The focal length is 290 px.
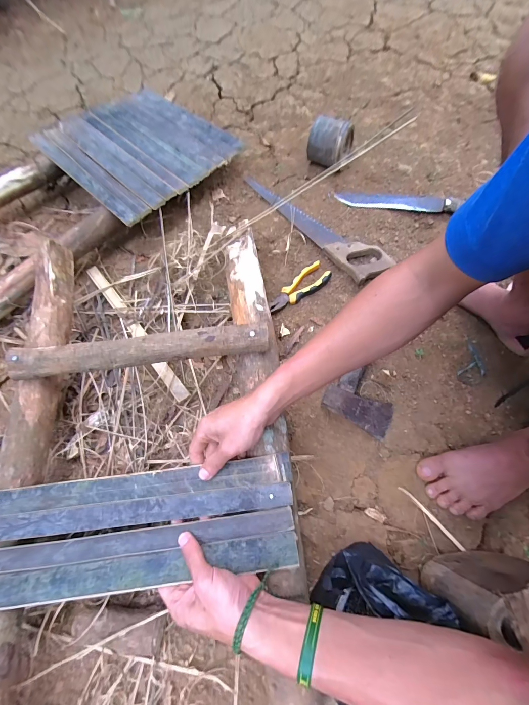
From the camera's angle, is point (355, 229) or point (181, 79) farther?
point (181, 79)

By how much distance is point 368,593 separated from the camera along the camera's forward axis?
0.339 meters

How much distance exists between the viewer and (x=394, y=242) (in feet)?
2.186

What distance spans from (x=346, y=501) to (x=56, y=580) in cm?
40.3

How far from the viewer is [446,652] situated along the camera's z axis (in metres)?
0.258

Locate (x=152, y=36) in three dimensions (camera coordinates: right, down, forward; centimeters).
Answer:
(-41.0, -116.4, 108.4)

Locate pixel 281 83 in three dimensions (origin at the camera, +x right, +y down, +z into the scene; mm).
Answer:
(52, -834, 912)

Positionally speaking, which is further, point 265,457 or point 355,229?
point 355,229

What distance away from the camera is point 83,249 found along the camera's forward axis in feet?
2.076

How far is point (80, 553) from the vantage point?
1.187ft

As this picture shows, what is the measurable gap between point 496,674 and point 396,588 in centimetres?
13.3

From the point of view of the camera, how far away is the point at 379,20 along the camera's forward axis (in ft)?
3.393

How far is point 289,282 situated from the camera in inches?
24.95

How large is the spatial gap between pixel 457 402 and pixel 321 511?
30.7cm

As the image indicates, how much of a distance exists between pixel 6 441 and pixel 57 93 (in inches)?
45.28

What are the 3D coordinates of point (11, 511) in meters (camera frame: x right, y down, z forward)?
(-0.328, 0.206, 0.382)

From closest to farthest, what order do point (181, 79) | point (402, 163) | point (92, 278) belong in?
point (92, 278) < point (402, 163) < point (181, 79)

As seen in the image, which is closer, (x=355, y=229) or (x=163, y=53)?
(x=355, y=229)

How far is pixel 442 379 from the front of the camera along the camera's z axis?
0.547 m

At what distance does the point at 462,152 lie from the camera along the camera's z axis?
2.442 feet

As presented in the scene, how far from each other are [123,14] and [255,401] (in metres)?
1.818

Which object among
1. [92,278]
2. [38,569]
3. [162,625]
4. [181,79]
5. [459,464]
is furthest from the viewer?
[181,79]

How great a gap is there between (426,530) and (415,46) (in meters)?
1.373
